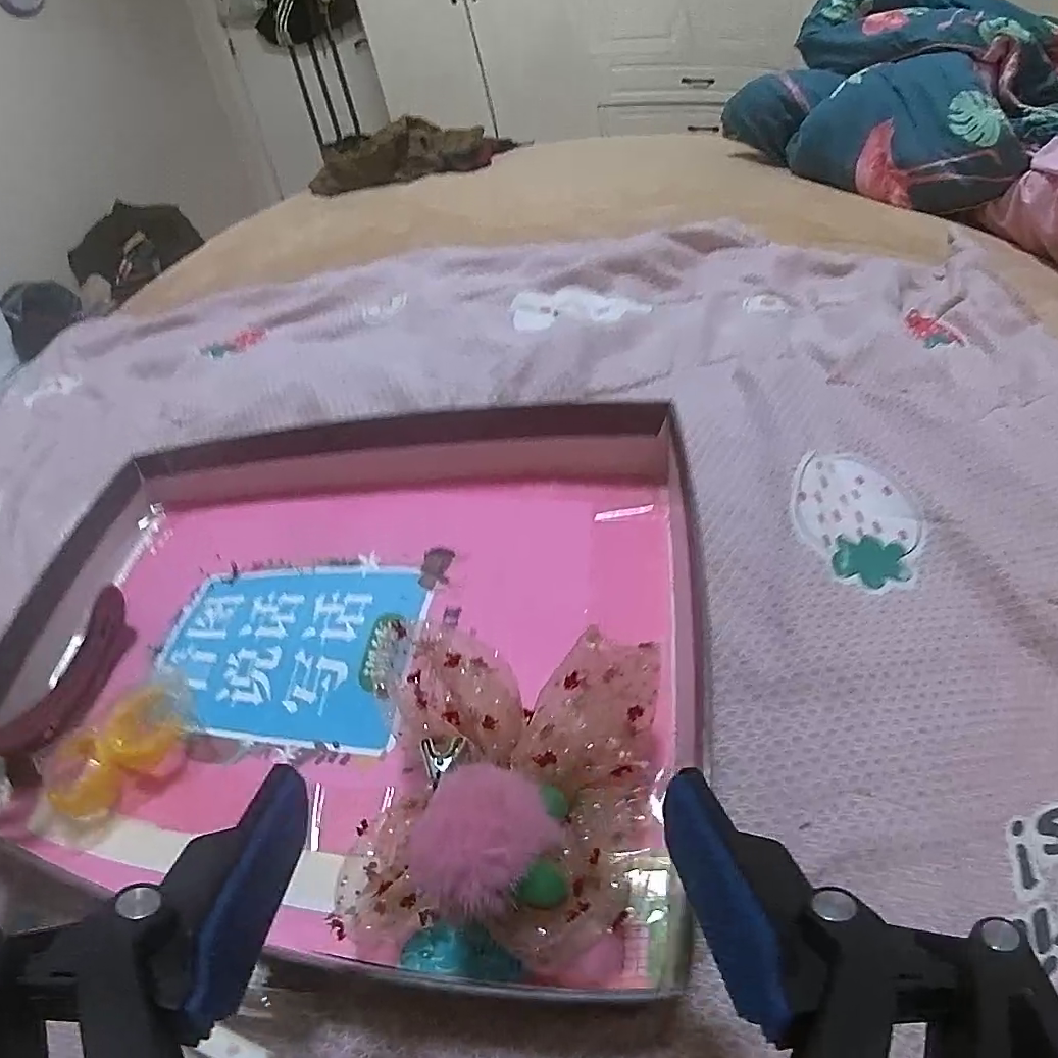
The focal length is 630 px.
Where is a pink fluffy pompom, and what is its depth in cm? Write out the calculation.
Pixel: (488, 822)
Endpoints: (431, 796), (521, 876)
Apparent size = √((521 - 431)² + (876 - 796)²) = 120 px
Real size ≈ 2.7 cm
Distance = focal length × real size / apparent size = 630 × 2.7 / 120 = 14.2 cm
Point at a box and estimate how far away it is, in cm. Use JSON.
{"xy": [516, 527], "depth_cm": 27.0}
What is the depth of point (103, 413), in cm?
45.9
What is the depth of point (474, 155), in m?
1.073
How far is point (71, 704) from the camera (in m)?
0.243
